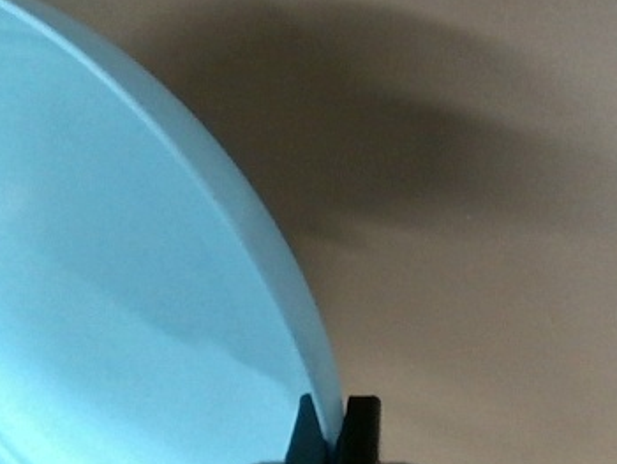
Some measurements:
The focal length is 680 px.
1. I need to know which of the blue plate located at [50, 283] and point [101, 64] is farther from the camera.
blue plate located at [50, 283]
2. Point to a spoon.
Not found
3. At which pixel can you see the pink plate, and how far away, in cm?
Not visible
